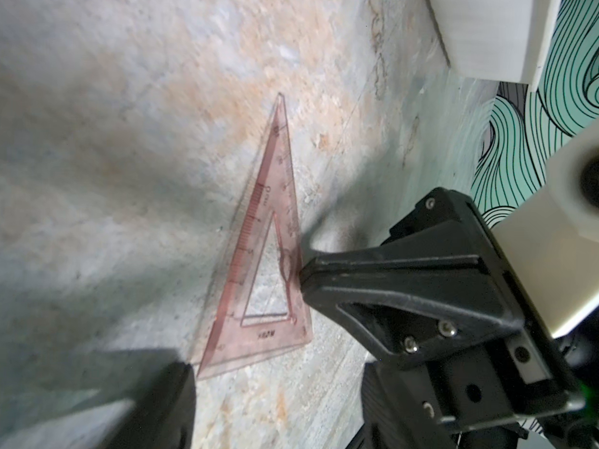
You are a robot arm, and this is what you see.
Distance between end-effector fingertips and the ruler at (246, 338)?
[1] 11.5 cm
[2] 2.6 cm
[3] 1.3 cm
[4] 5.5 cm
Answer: [2]
